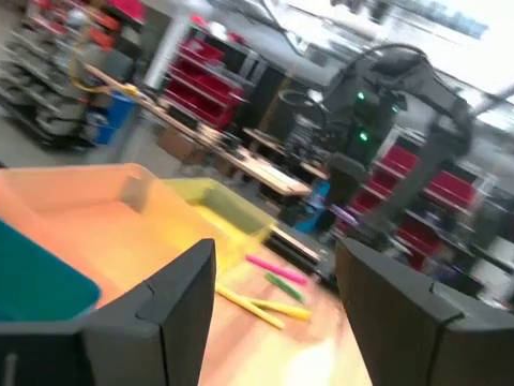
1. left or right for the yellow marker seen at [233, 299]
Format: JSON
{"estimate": "left"}
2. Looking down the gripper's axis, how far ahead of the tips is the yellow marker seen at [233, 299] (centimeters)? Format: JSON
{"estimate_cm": 32.0}
